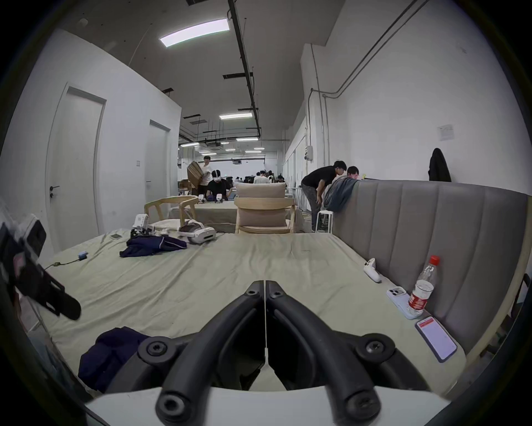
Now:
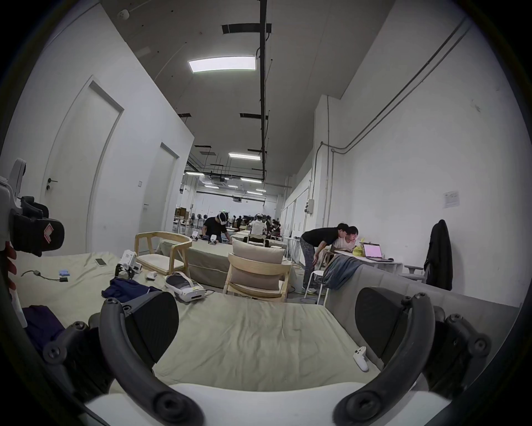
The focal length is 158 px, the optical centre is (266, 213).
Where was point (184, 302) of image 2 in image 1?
[198, 243]
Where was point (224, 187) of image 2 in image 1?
[222, 151]
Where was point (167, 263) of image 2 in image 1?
[178, 222]
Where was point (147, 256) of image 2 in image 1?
[159, 222]
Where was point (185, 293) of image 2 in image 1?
[197, 234]
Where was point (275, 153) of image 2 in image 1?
[267, 108]
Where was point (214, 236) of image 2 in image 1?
[219, 195]
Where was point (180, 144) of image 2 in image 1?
[169, 117]
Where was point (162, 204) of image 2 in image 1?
[164, 178]
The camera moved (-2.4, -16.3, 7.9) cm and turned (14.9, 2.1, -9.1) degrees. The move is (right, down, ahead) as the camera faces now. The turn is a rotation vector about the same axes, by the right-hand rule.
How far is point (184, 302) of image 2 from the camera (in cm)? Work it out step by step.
In image 1: (198, 243)
Lens distortion: too large to triangulate
Depth ≈ 71.6 cm
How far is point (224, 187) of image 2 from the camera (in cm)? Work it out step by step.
In image 1: (222, 151)
Lens distortion: small
Corrected for the turn = (222, 151) rotated by (-14.9, -2.1, 9.1) degrees = (226, 188)
Parallax in x = 226 - 224 = 2 px, too small to triangulate
Depth ≈ 765.1 cm
